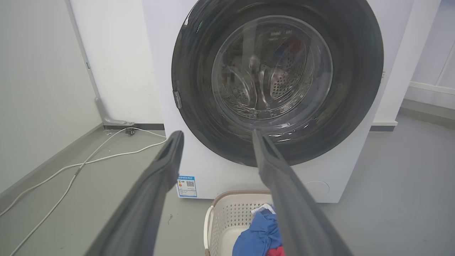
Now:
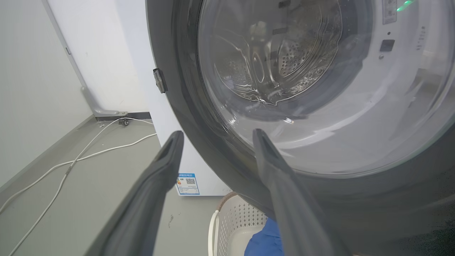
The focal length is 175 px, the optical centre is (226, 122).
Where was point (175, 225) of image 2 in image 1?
[173, 223]
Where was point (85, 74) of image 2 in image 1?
[100, 86]
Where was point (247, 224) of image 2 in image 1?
[237, 223]
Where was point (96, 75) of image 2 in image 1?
[110, 88]
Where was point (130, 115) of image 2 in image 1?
[136, 126]
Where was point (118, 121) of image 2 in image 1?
[125, 130]
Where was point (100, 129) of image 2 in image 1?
[108, 137]
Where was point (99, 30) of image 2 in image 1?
[118, 50]
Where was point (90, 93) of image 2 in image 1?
[102, 104]
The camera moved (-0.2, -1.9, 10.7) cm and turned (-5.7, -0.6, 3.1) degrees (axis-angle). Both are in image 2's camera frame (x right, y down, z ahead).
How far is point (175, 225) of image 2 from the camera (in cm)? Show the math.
Same point in image 1: (173, 223)
Lens distortion: small
With the camera's turn undone = (173, 223) rotated by (5.7, 0.6, -3.1) degrees = (182, 203)
Shift in y = 203 - 225 = -22 px
Pixels from centre = 203 - 122 = 81 px
Depth = (focal length * move down - pixels from centre * move ahead) / shift = (175 * (-1.9) - 81 * 10.7) / (-22) = (-332.5 - 866.7) / (-22) = -1199.2 / (-22) = 54.5 cm
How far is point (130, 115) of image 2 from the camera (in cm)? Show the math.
Same point in image 1: (136, 126)
Lens distortion: small
With the camera's turn undone = (136, 126) rotated by (5.7, 0.6, -3.1) degrees = (138, 113)
Shift in x = 138 - 130 = 8 px, too small to triangulate
Estimated depth ~ 112.1 cm
